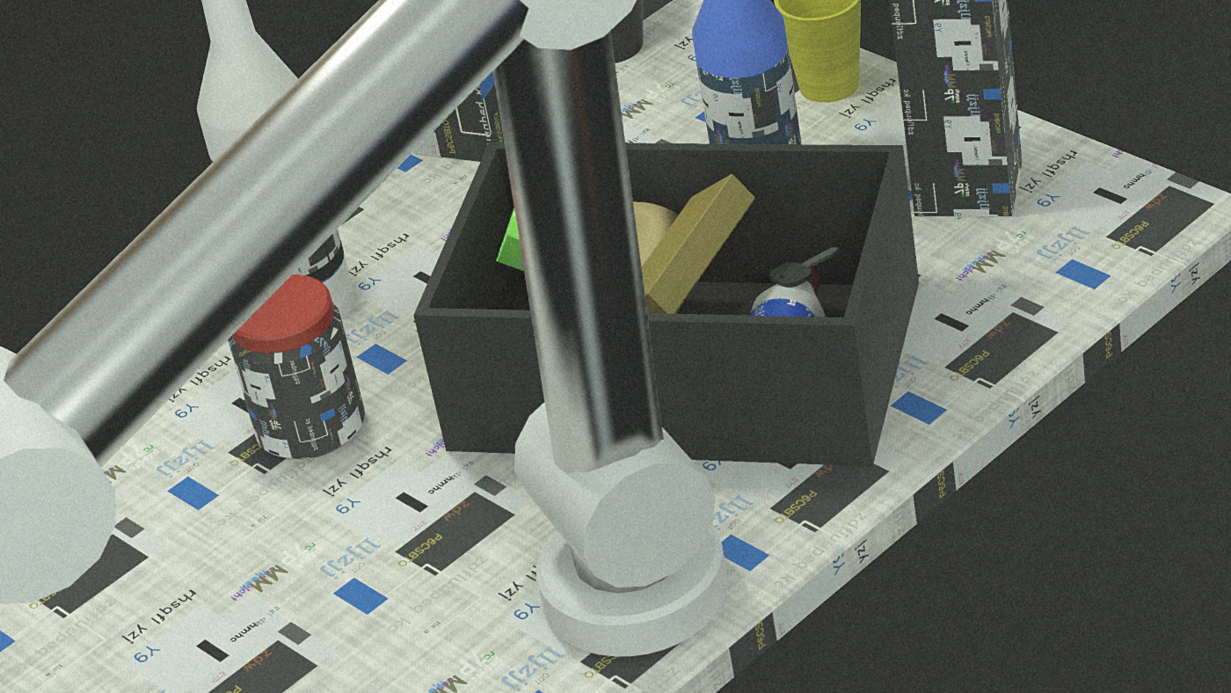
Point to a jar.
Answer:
[298,372]

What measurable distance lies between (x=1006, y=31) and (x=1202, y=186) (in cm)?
18.6

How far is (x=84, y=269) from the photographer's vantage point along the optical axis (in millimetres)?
3680

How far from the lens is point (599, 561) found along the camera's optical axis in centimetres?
198.7

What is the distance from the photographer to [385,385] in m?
2.301

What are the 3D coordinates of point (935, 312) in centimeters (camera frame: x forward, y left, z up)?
(227.1, -22.5, 2.4)

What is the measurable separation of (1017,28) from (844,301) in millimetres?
1556

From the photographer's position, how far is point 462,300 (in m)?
2.234

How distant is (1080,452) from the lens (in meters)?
3.174

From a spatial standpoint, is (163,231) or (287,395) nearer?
(163,231)

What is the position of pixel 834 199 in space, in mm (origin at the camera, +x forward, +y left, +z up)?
(2260, -154, 103)

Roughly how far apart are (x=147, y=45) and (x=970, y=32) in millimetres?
1985

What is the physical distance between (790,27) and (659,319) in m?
0.422

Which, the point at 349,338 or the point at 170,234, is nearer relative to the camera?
the point at 170,234

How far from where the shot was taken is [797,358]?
210.7 cm

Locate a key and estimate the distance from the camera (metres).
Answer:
(798,271), 2.239 metres

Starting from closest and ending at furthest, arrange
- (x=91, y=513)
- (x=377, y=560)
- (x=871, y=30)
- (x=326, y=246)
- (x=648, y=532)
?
(x=91, y=513) → (x=648, y=532) → (x=377, y=560) → (x=326, y=246) → (x=871, y=30)

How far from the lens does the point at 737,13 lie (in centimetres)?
229.2

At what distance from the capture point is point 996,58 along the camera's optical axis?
2261 mm
